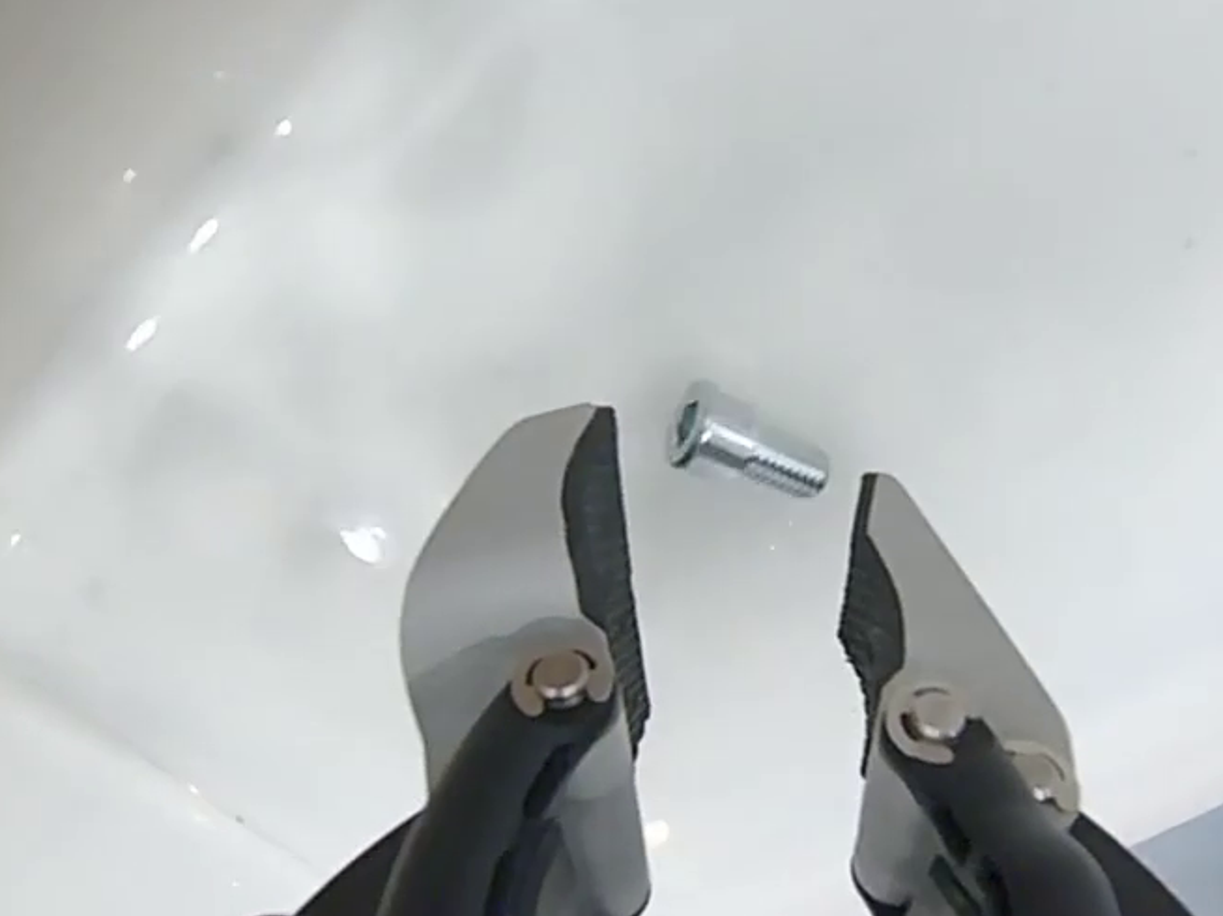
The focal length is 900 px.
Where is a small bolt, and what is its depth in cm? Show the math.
Pixel: (745, 455)
Opposite edges: (676, 420), (830, 461)
Size in pixels = √((830 − 676)² + (461 − 420)²) = 159 px
Real size ≈ 2.4 cm
Depth = focal length × real size ÷ size in pixels = 900 × 2.4 ÷ 159 = 13.6 cm
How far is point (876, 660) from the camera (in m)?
0.10
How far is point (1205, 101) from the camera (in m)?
0.10
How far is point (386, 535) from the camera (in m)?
0.14
